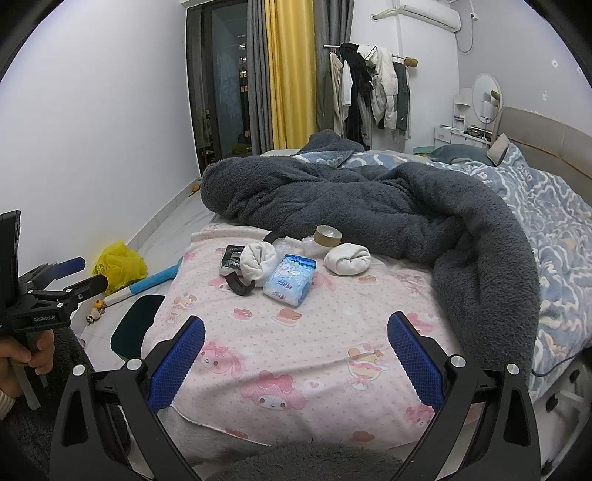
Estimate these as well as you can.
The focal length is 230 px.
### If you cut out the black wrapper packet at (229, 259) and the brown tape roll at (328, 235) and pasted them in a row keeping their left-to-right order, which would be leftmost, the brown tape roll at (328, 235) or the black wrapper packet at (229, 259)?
the black wrapper packet

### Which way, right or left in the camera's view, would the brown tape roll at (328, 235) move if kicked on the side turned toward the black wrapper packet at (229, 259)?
right

